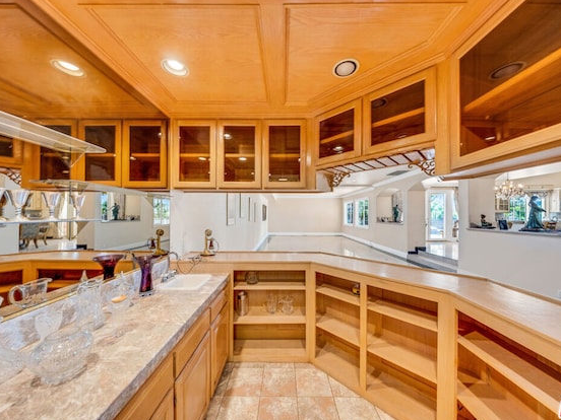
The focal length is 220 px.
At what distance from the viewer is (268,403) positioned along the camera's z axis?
171cm

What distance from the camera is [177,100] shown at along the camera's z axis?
1974 millimetres

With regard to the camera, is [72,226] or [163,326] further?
[72,226]

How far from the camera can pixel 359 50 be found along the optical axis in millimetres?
1367

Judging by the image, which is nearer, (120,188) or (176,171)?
(120,188)

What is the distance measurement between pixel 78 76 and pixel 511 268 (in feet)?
18.4

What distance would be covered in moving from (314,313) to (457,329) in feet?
3.79

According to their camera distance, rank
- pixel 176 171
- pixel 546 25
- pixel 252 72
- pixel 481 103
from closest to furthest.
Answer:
pixel 546 25 → pixel 481 103 → pixel 252 72 → pixel 176 171

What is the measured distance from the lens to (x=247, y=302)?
2359 mm

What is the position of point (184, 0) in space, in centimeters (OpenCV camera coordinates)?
(-47, -102, 107)

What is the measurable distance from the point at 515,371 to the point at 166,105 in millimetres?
2969

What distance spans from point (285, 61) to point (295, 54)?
9cm

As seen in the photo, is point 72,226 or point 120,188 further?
point 120,188

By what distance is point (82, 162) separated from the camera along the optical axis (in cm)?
160

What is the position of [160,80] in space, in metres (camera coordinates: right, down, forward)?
(-0.93, -0.99, 1.69)

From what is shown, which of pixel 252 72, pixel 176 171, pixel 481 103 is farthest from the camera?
pixel 176 171

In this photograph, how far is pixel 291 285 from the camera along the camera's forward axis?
2.26 m

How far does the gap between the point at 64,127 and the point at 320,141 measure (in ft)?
6.06

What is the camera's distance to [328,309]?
7.58 ft

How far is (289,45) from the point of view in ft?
4.35

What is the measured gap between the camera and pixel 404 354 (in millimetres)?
1687

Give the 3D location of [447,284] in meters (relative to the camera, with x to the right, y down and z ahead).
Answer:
(1.14, 0.51, 1.47)

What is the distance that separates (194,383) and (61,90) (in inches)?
78.7
